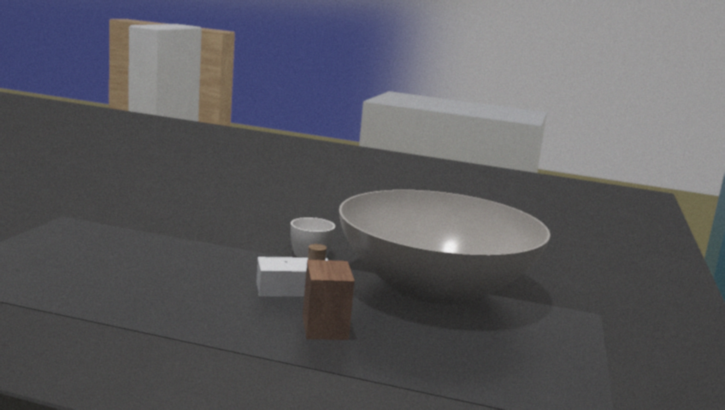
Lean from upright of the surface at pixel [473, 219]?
about 30°

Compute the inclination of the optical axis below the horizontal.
about 16°

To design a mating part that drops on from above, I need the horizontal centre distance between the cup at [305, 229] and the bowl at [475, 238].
about 165 millimeters

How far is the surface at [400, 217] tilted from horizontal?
about 57°

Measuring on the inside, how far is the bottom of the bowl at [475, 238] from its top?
about 80 millimeters

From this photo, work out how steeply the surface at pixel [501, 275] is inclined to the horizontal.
about 59°

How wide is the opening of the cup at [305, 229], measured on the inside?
about 51 millimeters

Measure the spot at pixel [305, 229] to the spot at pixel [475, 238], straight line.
about 214 millimeters

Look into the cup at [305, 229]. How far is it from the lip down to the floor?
about 34 millimeters

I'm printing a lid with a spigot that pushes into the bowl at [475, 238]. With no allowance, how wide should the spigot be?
about 232 millimeters

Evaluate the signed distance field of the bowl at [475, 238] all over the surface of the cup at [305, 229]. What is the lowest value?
about 34 millimeters

